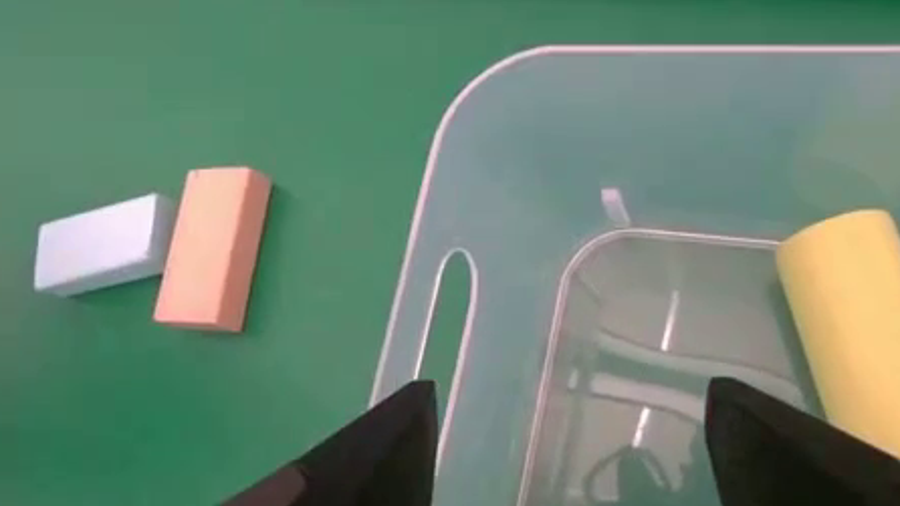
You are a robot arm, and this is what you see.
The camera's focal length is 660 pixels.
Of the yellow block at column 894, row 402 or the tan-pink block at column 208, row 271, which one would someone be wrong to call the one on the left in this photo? the yellow block
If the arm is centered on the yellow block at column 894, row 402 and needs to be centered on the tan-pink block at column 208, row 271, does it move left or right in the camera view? left
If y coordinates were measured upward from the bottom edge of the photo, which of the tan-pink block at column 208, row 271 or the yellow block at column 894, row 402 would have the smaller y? the yellow block
